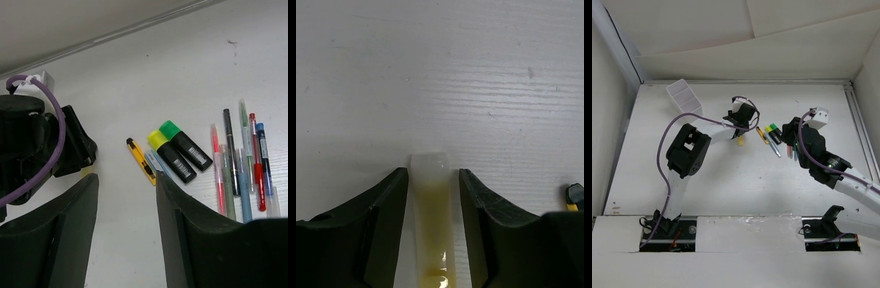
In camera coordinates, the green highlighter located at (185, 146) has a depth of 0.389 m.
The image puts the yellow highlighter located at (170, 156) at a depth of 0.390 m.
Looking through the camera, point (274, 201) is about 0.326 m away.
